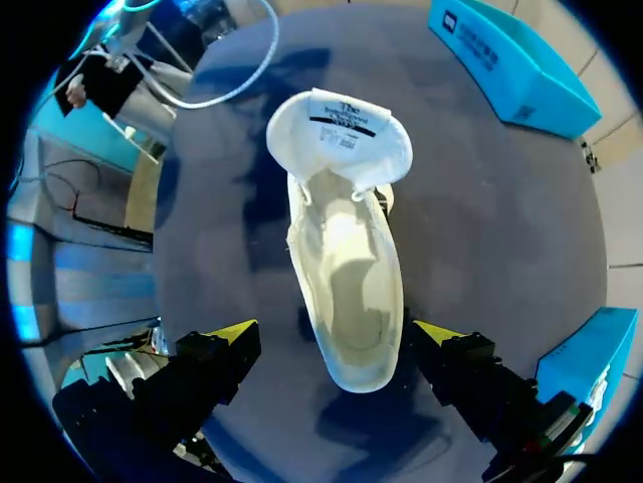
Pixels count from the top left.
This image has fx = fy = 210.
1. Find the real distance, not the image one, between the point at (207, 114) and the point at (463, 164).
0.458 m
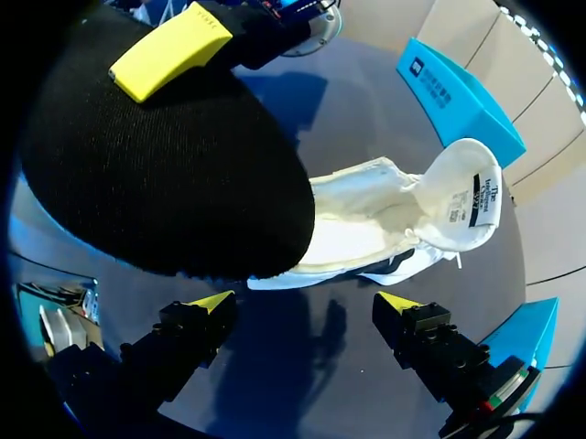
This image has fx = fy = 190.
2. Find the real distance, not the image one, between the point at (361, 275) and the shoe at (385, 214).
0.076 m
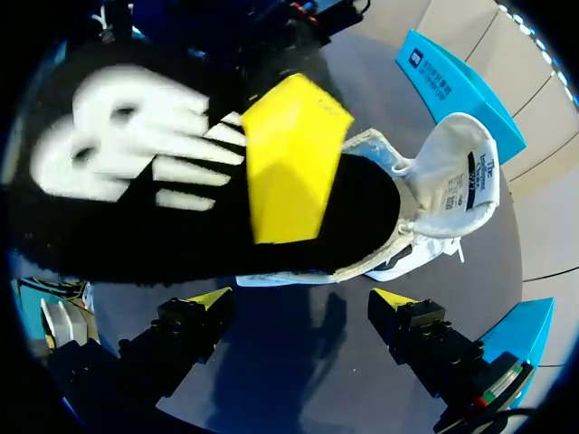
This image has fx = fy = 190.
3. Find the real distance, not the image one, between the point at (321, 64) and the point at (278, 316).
0.470 m
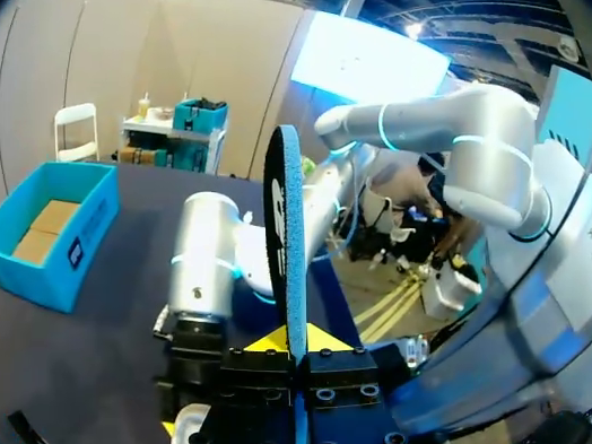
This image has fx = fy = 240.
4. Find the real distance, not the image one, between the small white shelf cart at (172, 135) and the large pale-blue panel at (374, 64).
1.462 m
